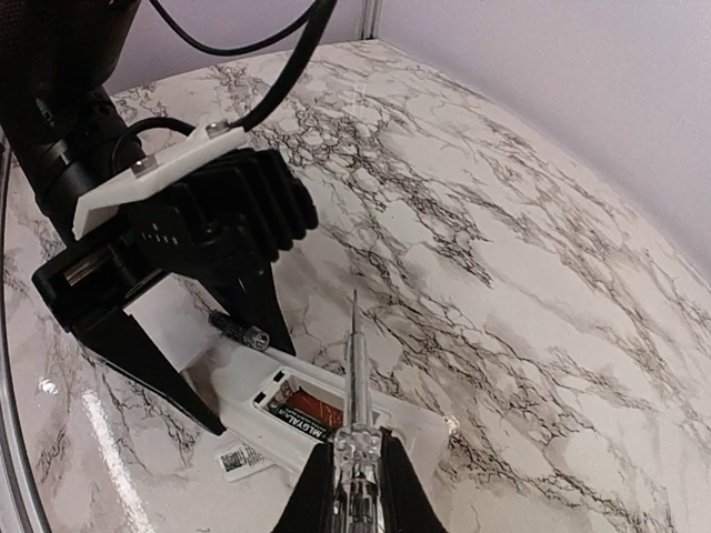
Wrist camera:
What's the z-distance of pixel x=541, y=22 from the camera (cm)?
45.7 centimeters

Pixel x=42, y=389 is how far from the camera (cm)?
20.7 centimeters

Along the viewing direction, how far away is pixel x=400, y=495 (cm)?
6.6 centimeters

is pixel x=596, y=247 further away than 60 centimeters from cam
No

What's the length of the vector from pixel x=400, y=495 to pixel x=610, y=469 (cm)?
26.4 centimeters

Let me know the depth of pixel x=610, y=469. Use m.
0.214 meters

